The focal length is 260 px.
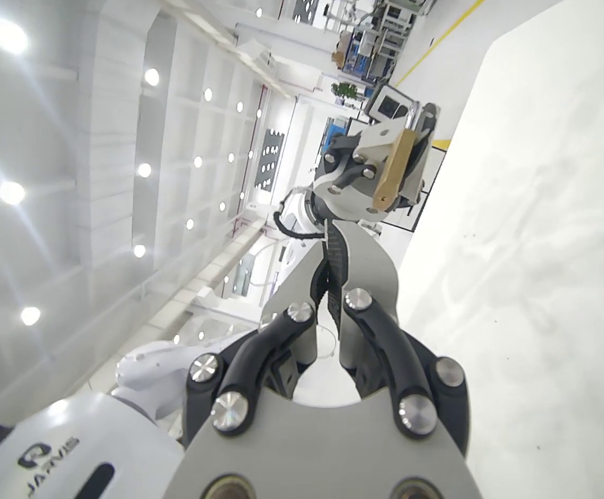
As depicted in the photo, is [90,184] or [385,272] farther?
[90,184]

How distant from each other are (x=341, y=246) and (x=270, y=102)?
7.80m

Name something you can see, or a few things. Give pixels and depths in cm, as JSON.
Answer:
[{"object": "bare tabletop", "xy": [530, 235], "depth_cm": 26.7}]

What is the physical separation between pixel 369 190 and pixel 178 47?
5.78 metres

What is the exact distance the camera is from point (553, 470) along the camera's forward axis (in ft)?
0.57

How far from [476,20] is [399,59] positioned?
3722 mm

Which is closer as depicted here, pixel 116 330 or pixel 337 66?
pixel 116 330

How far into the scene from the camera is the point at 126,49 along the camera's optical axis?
3.36 metres

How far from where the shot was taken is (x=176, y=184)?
526.8cm

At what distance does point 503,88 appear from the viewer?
0.37 metres

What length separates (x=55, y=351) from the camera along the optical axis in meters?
3.76

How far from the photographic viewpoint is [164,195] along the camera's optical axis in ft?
16.45

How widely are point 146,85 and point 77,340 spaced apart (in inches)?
169.25

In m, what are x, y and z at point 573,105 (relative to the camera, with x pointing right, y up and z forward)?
(0.303, 0.159, 0.239)

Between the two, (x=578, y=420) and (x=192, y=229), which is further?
(x=192, y=229)

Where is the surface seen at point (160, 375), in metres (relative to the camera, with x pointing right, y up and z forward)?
(-0.291, -0.259, 0.538)

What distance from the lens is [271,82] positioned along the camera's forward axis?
627.8cm

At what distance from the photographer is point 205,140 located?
18.622 ft
